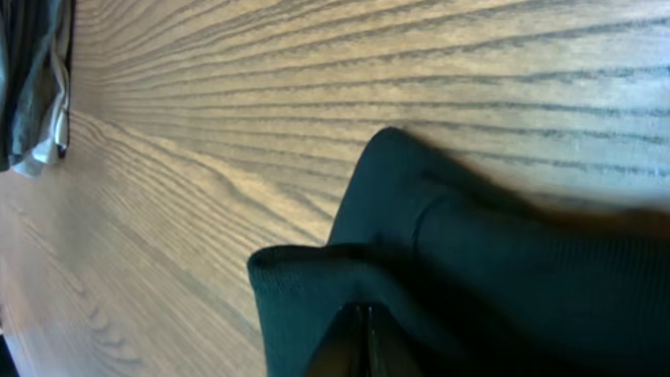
Please report the distance between the lens and the point at (257,204). -> 21.2 cm.
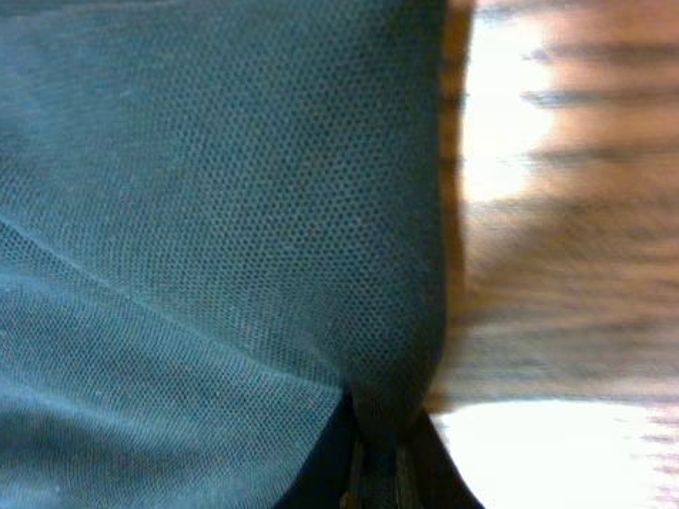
Please report the distance between the lens and the point at (367,304). -> 7.7 cm.
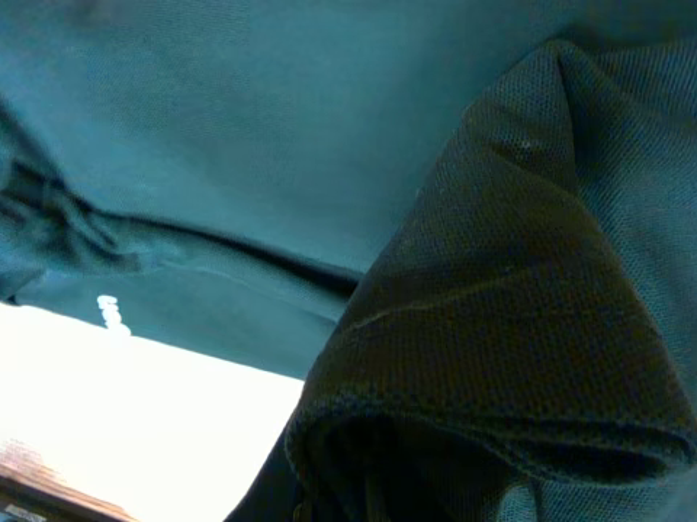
Please report the distance between the lens and the point at (333,235). -> 17.1 cm.
